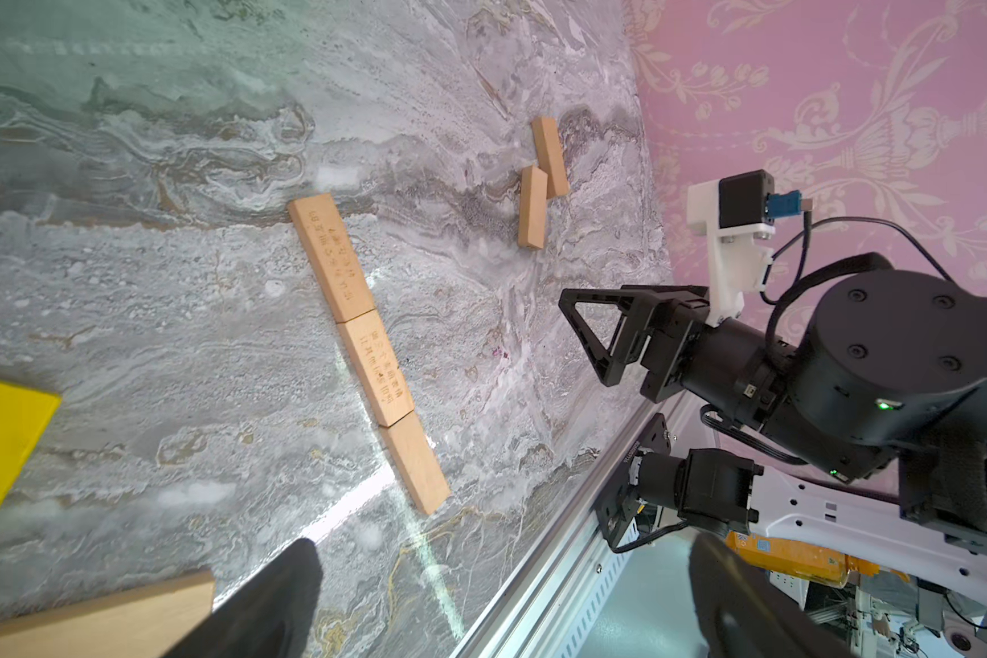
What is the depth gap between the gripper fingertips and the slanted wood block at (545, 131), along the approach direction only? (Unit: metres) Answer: I'd say 0.383m.
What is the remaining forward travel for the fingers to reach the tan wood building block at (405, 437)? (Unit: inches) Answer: Something like 6.2in.
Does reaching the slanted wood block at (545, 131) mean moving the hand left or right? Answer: Right, no doubt.
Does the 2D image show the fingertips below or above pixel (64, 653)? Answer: In the 2D image, the fingertips are above pixel (64, 653).
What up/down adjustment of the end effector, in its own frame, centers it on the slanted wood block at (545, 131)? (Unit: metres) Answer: The gripper should go 0.085m up.
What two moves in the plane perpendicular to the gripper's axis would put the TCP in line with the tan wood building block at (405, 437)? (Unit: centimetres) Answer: Go 7.3cm to the left and 10.1cm down.
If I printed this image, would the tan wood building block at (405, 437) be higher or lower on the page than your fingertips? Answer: In the image, the tan wood building block at (405, 437) appears higher than the fingertips.
